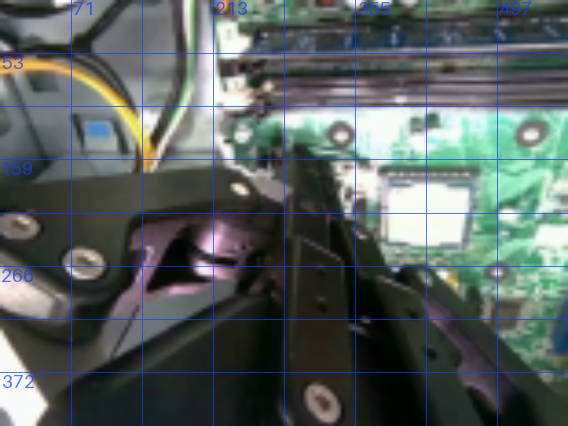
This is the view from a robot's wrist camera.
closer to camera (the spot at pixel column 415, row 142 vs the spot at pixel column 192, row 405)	spot at pixel column 192, row 405
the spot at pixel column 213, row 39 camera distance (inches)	7.5
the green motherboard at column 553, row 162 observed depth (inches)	7.6
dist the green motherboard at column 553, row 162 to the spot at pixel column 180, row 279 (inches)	6.4
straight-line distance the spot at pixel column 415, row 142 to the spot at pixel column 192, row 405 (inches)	6.2
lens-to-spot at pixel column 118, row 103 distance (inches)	6.4
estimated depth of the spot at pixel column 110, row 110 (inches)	8.7
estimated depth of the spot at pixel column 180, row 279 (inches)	4.3
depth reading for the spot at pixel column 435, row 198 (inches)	8.1
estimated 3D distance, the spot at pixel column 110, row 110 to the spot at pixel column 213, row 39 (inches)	2.7
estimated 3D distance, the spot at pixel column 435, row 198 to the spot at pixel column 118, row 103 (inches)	5.4
